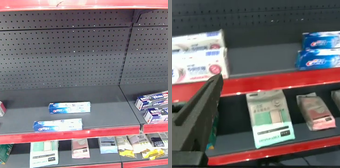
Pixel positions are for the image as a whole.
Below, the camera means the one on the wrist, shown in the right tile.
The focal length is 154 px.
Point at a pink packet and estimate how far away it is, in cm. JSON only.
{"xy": [316, 112], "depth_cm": 72.4}
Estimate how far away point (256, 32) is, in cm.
54.0
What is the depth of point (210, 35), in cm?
39.8
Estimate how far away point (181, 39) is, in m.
0.390
